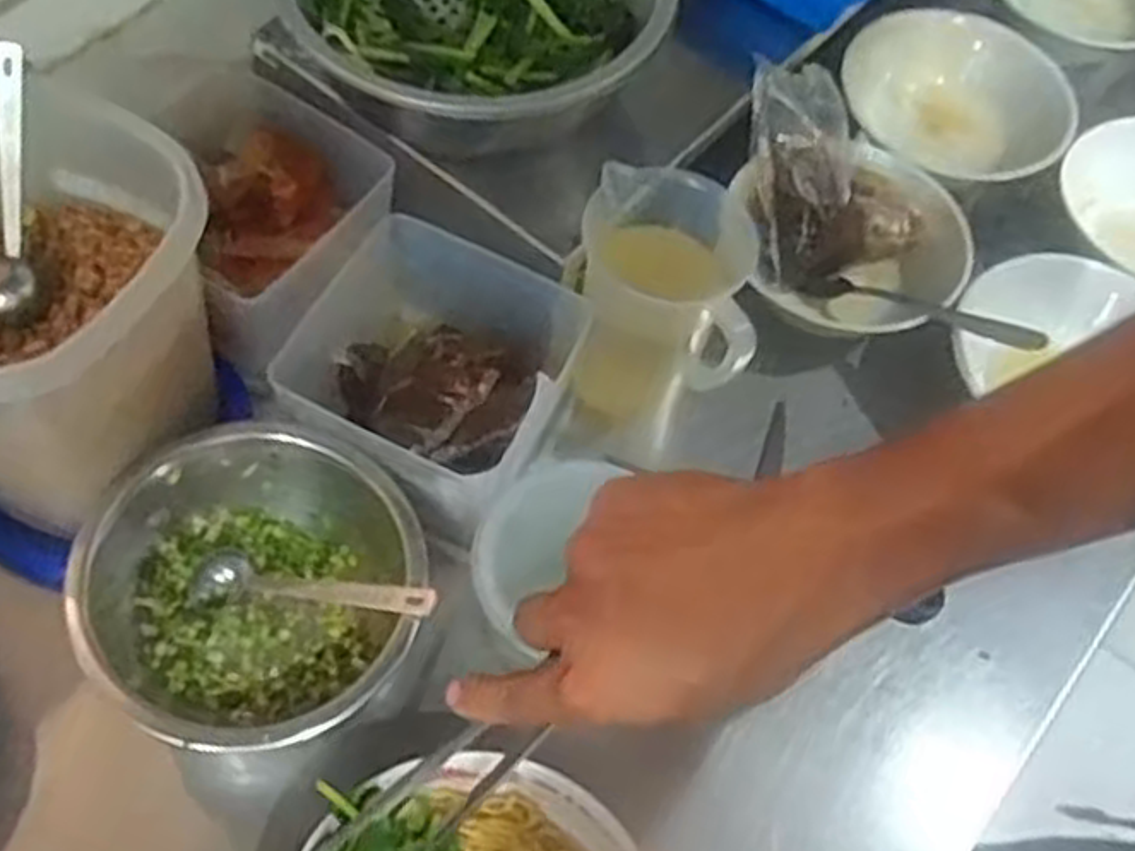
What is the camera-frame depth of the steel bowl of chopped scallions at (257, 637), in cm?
60.1
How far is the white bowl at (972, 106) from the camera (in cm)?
83.7
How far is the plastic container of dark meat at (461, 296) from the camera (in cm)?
67.1
